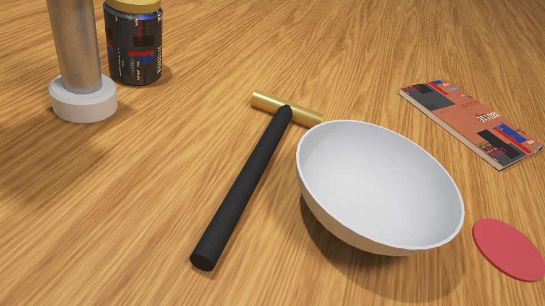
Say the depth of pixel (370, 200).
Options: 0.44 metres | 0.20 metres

0.44 metres

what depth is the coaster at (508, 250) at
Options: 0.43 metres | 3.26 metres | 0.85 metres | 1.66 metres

0.43 metres

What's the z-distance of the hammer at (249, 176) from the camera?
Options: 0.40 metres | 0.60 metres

0.40 metres

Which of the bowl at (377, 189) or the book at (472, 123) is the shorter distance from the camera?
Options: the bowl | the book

the bowl

